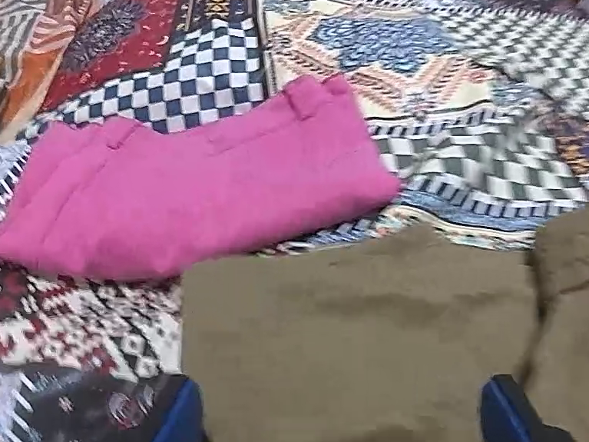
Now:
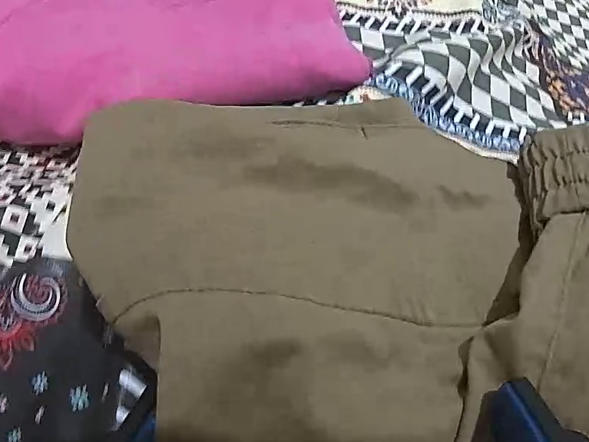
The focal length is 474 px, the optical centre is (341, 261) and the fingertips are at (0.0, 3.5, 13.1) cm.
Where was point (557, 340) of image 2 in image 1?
[564, 404]
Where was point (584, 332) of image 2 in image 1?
[585, 395]
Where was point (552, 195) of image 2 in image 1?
[558, 276]
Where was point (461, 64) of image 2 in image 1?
[477, 162]
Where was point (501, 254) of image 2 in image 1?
[516, 338]
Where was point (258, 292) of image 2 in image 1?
[328, 403]
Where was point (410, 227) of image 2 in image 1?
[441, 332]
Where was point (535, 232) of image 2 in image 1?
[545, 311]
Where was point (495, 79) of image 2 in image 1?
[510, 164]
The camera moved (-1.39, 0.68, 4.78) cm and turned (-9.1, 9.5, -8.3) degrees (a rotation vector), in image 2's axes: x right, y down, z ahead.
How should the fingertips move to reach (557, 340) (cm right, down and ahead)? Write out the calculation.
Same point in image 1: (564, 404)
Lens distortion: large, but it has little effect on this depth
Without the rotation = (564, 404) rotated by (9.1, -9.5, 8.3) degrees = (453, 342)
Shift in x = 453 - 557 = -104 px
Pixels from centre = 453 - 341 = 112 px
Depth = (focal length * move right - pixels from centre * move ahead) / shift = (474 * (-1.39) - 112 * 4.78) / (-104) = (-658.86 - 535.36) / (-104) = -1194.22 / (-104) = 11.5 cm
Right of the camera ~ 5.8 cm
Down from the camera ~ 2.1 cm
Offset = (right, down, depth) - fingertips = (5.8, 2.1, 11.5) - (0.0, 3.5, 13.1) = (5.8, -1.4, -1.6) cm
Between the fingers? no
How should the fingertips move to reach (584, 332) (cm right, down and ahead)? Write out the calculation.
Same point in image 1: (585, 395)
Lens distortion: large, but it has little effect on this depth
Without the rotation = (585, 395) rotated by (9.1, -9.5, 8.3) degrees = (472, 336)
Shift in x = 472 - 584 = -112 px
Pixels from centre = 472 - 341 = 131 px
Depth = (focal length * move right - pixels from centre * move ahead) / shift = (474 * (-1.39) - 131 * 4.78) / (-112) = (-658.86 - 626.18) / (-112) = -1285.04 / (-112) = 11.5 cm
Right of the camera ~ 6.6 cm
Down from the camera ~ 1.9 cm
Offset = (right, down, depth) - fingertips = (6.6, 1.9, 11.5) - (0.0, 3.5, 13.1) = (6.6, -1.6, -1.6) cm
Between the fingers? no
